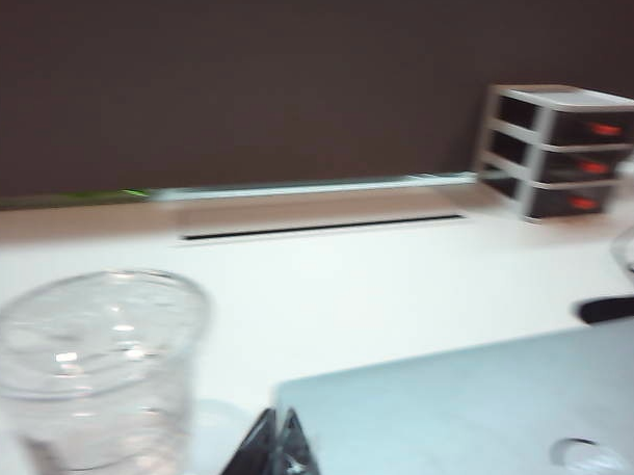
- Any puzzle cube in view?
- nope
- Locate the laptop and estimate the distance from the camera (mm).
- column 473, row 403, 305 mm
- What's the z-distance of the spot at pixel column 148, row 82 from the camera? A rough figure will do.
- 592 mm
